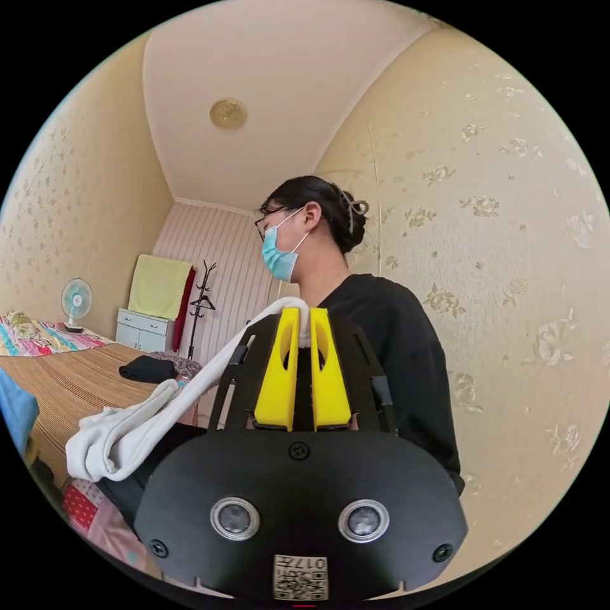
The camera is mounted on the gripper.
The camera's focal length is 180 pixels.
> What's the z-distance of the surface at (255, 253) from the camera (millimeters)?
about 4891 millimeters
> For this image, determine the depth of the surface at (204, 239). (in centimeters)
about 421.9 centimeters
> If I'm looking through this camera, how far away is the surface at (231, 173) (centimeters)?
about 305.8 centimeters
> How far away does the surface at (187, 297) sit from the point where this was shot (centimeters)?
about 405.2 centimeters
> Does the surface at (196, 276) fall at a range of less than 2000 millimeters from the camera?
no
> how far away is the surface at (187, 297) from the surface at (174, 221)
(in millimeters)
about 2224 millimeters
